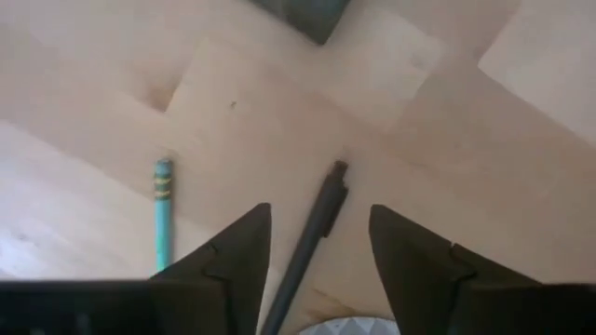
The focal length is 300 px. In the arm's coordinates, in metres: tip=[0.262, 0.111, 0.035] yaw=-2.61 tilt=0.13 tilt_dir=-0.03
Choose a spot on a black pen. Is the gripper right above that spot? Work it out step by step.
Black pen: pixel (312, 228)
Where the gripper would land: (327, 184)
Gap right in the picture ≈ -0.006 m
Gap up in the picture ≈ -0.023 m
Picture right, in the arm's axes = (cos(yaw), sin(yaw)) = (cos(-2.61), sin(-2.61)) = (-0.862, -0.507)
Picture up, in the arm's axes = (-sin(yaw), cos(yaw)) = (0.507, -0.862)
Move = gap right × picture right + gap up × picture up = -0.006 × (-0.862, -0.507) + (-0.023) × (0.507, -0.862) = (-0.006, 0.023) m
Target = tip + move = (0.262, 0.111) + (-0.006, 0.023) = (0.256, 0.134) m
Distance to move = √((-0.006)² + 0.023²) = 0.024 m
Lined up (within 0.02 m)? 0.024 ≥ 0.02, so no
